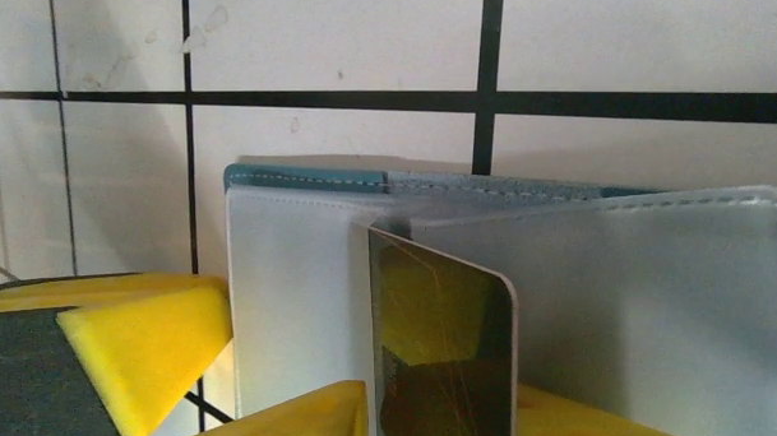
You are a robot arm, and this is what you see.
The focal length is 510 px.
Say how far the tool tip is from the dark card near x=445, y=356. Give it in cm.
approx. 2.3 centimeters
